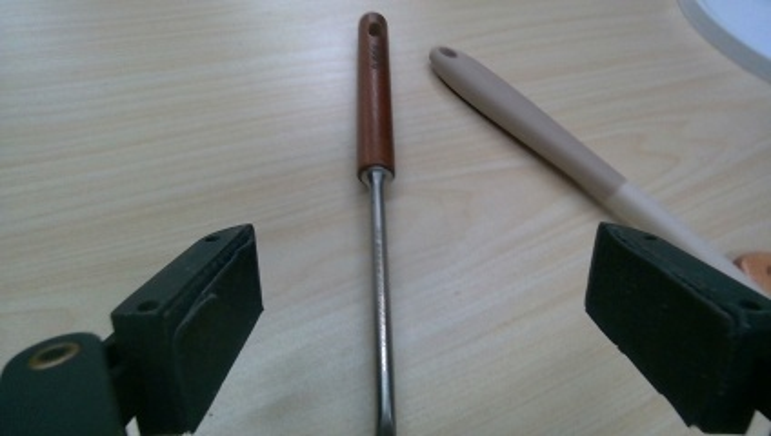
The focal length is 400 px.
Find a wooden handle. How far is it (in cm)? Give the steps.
Position in the image: (375, 131)
Edge pixels: (359, 95), (390, 95)
Apparent size = 390 - 359 = 31 px
Real size: about 1.5 cm
Depth = focal length * real size / apparent size = 400 * 1.5 / 31 = 19.4 cm
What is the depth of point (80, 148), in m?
0.180
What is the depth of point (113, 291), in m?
0.148
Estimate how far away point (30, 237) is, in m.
0.155
